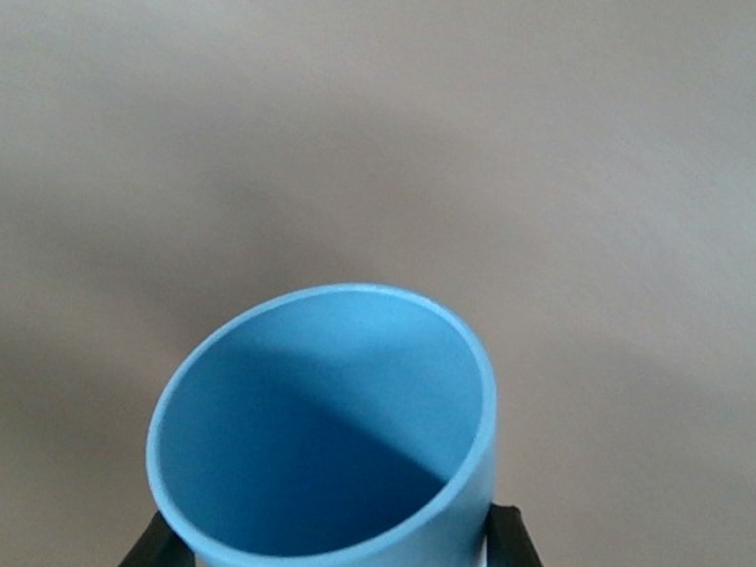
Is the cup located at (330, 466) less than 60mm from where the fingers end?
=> Yes
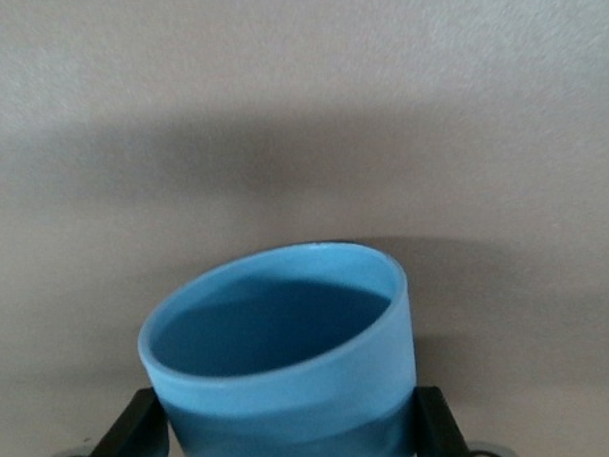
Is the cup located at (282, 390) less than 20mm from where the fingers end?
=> No
